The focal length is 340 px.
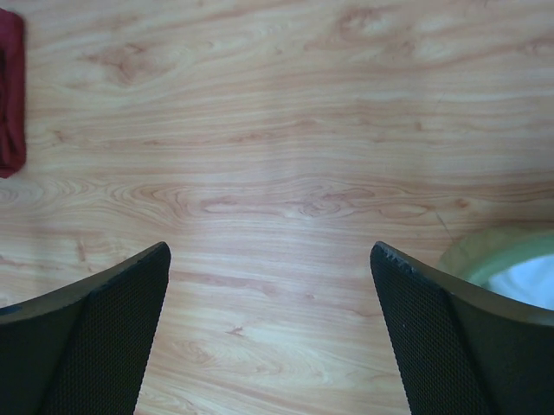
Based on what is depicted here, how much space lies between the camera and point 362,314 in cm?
35.4

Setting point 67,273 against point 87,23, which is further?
point 67,273

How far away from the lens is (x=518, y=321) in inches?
2.54

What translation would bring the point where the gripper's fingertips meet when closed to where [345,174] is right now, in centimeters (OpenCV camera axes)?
(7.7, -5.3, 20.0)

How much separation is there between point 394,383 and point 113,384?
0.331m

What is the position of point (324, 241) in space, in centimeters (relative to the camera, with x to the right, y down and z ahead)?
(5.5, 3.9, 36.4)

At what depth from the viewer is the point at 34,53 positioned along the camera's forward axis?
51.9cm

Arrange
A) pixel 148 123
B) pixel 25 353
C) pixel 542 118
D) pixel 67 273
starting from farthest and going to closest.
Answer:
pixel 67 273 > pixel 148 123 > pixel 542 118 > pixel 25 353

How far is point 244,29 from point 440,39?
20.7cm

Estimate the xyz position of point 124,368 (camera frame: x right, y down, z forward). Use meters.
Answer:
(-0.047, 0.051, 0.105)

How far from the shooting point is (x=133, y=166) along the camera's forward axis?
1.507 ft

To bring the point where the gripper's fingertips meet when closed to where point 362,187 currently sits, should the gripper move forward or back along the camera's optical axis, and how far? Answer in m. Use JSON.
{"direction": "forward", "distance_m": 0.195}

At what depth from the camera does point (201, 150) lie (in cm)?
41.5

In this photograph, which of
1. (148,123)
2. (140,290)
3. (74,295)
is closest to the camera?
(74,295)

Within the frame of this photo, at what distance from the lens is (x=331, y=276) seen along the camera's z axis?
0.365 meters

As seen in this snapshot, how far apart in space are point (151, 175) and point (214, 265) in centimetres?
14.8

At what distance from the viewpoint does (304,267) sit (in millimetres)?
376

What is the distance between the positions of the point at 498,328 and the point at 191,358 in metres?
0.448

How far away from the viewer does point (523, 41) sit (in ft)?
0.926

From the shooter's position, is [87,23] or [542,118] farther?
[87,23]

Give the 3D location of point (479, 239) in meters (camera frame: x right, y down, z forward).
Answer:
(0.179, 0.029, 0.288)

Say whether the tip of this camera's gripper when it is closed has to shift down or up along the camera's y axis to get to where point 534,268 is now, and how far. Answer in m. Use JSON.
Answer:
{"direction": "down", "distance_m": 0.028}

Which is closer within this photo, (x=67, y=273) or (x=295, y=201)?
(x=295, y=201)

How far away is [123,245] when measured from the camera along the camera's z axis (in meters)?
0.479

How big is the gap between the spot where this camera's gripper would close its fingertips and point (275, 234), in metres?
0.237

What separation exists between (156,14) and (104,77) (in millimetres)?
117

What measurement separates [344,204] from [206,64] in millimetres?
236
